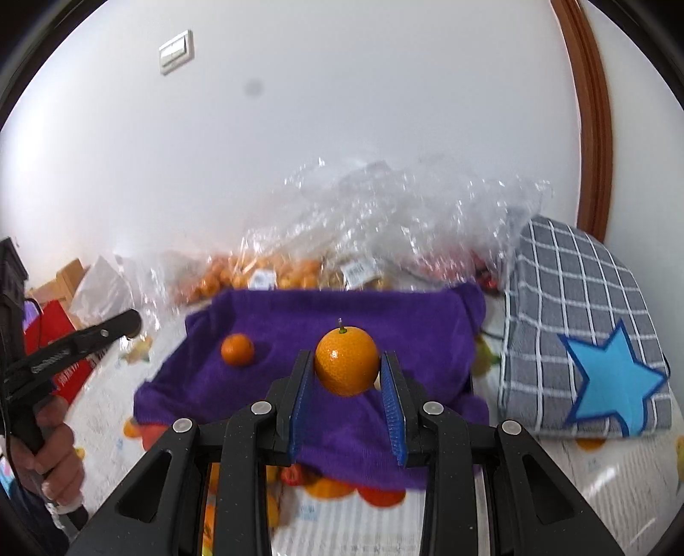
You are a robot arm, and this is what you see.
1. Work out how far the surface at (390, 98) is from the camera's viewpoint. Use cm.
about 34.6cm
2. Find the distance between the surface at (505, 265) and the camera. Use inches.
about 11.0in
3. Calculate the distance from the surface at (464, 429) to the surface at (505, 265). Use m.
about 0.273m
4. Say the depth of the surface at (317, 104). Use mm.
about 362mm
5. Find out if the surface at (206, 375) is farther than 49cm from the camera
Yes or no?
no
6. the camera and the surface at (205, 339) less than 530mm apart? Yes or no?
yes
